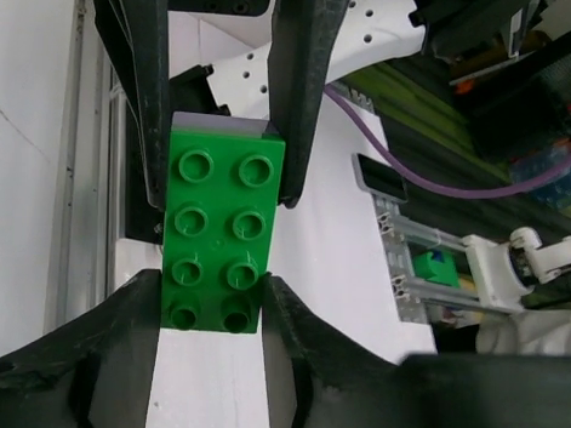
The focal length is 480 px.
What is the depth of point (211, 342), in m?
0.542
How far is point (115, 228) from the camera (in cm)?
51.3
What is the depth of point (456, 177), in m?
3.474
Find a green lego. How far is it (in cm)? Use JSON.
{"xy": [223, 159], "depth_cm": 12.9}
